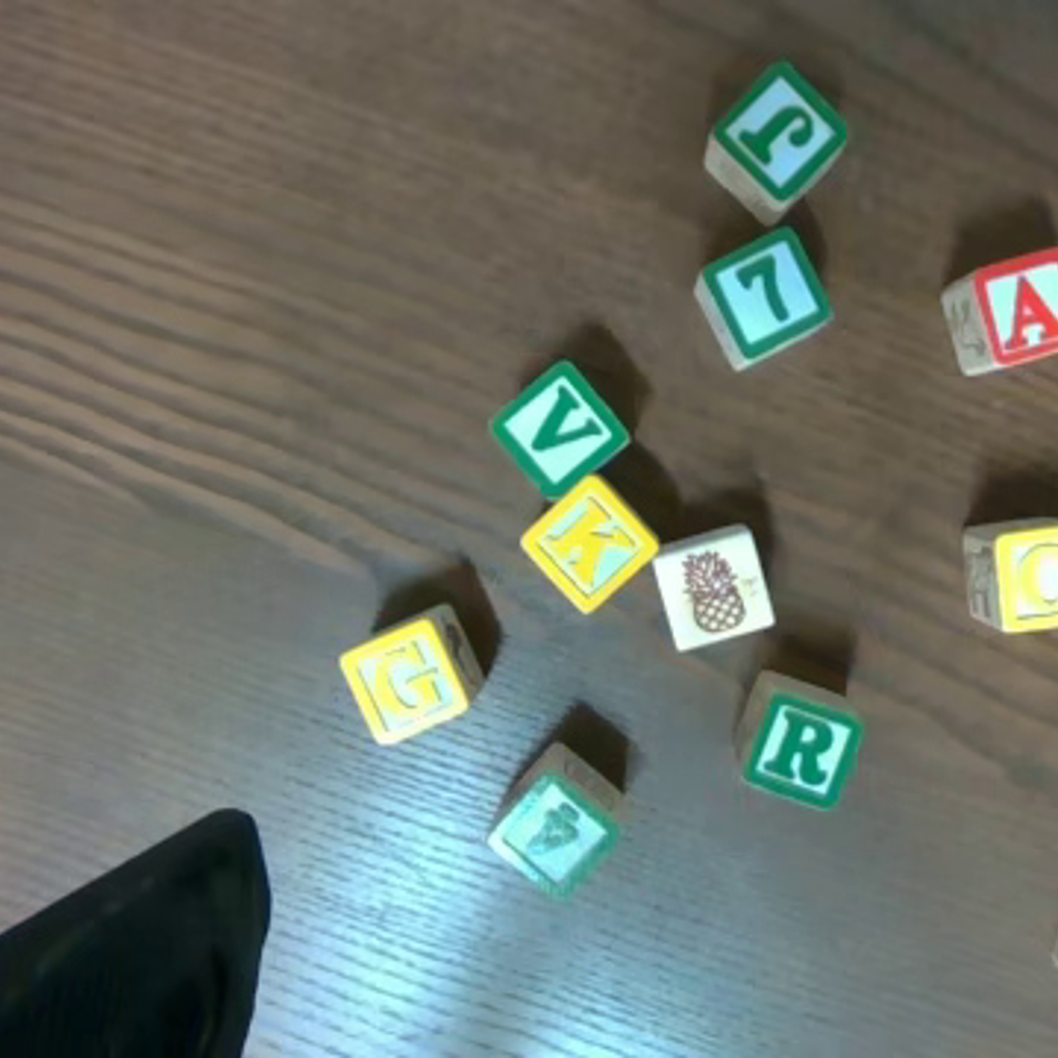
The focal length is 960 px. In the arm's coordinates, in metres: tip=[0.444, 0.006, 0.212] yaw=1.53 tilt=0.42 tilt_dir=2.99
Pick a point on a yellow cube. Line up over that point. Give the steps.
Yellow cube: pixel (1033, 589)
Where the gripper would land: (627, 610)
Error right in the image ≈ 0.121 m
Error up in the image ≈ 0.010 m
Image right, in the arm's axes = (cos(yaw), sin(yaw)) = (cos(1.53), sin(1.53)) = (0.041, 0.999)
Image up, in the arm's axes = (-sin(yaw), cos(yaw)) = (-0.999, 0.041)
Move = error right × image right + error up × image up = 0.121 × (0.041, 0.999) + 0.010 × (-0.999, 0.041) = (-0.005, 0.121) m
Target = tip + move = (0.444, 0.006) + (-0.005, 0.121) = (0.439, 0.127) m
Length of the move = √((-0.005)² + 0.121²) = 0.121 m
Already lined up (within 0.02 m)? 0.121 ≥ 0.02, so no
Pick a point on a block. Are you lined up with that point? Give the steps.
Block: pixel (589, 545)
Where the gripper would land: (627, 610)
Error right in the image ≈ -0.011 m
Error up in the image ≈ 0.023 m
Image right, in the arm's axes = (cos(yaw), sin(yaw)) = (cos(1.53), sin(1.53)) = (0.041, 0.999)
Image up, in the arm's axes = (-sin(yaw), cos(yaw)) = (-0.999, 0.041)
Move = error right × image right + error up × image up = -0.011 × (0.041, 0.999) + 0.023 × (-0.999, 0.041) = (-0.023, -0.010) m
Target = tip + move = (0.444, 0.006) + (-0.023, -0.010) = (0.421, -0.004) m
Length of the move = √((-0.023)² + (-0.010)²) = 0.025 m
Lined up (within 0.02 m)? 0.025 ≥ 0.02, so no
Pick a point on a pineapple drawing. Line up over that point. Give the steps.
Pineapple drawing: pixel (706, 571)
Where the gripper would land: (627, 610)
Error right in the image ≈ 0.023 m
Error up in the image ≈ 0.015 m
Image right, in the arm's axes = (cos(yaw), sin(yaw)) = (cos(1.53), sin(1.53)) = (0.041, 0.999)
Image up, in the arm's axes = (-sin(yaw), cos(yaw)) = (-0.999, 0.041)
Move = error right × image right + error up × image up = 0.023 × (0.041, 0.999) + 0.015 × (-0.999, 0.041) = (-0.014, 0.024) m
Target = tip + move = (0.444, 0.006) + (-0.014, 0.024) = (0.430, 0.030) m
Length of the move = √((-0.014)² + 0.024²) = 0.028 m
Already lined up (within 0.02 m)? 0.028 ≥ 0.02, so no
